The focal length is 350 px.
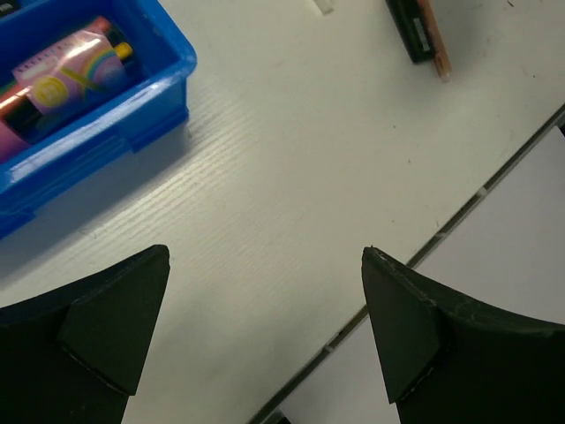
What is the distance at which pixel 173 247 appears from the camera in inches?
10.40

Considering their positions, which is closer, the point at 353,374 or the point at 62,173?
the point at 62,173

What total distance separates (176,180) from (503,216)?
0.31 metres

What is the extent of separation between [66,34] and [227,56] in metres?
0.12

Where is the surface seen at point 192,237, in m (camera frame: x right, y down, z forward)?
(-0.065, 0.017, 0.268)

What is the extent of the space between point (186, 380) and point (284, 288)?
100mm

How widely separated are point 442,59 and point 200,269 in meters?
0.30

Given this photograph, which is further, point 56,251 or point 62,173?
point 56,251

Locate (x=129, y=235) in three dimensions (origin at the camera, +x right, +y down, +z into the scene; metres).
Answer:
(-0.109, 0.015, 0.258)

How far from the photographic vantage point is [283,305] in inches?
11.01

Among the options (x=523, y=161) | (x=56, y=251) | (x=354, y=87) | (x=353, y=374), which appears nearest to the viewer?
(x=56, y=251)

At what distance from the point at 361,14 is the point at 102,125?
26.8 centimetres

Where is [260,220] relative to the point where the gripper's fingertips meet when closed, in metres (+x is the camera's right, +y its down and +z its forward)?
(-0.007, -0.013, 0.134)

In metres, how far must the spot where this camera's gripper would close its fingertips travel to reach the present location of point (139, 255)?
0.05

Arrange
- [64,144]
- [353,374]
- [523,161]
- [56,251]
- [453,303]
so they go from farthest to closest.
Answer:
[523,161] → [353,374] → [56,251] → [64,144] → [453,303]

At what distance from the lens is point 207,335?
0.863ft

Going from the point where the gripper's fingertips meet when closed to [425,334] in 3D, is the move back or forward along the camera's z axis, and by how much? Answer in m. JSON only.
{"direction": "back", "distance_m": 0.065}

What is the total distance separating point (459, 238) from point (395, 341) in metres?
0.26

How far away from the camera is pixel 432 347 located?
3.18 inches

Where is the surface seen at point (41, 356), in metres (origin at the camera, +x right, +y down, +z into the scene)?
(-0.049, 0.029, 0.071)

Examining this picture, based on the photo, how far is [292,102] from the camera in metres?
0.30

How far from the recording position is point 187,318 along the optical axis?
0.857 feet

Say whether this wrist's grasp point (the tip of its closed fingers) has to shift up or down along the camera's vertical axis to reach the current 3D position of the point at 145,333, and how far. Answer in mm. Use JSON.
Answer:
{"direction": "down", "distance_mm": 26}

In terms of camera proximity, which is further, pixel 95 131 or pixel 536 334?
pixel 95 131

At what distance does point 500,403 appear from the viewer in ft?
0.20

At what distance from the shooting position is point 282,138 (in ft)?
0.97

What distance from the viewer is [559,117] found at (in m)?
0.38
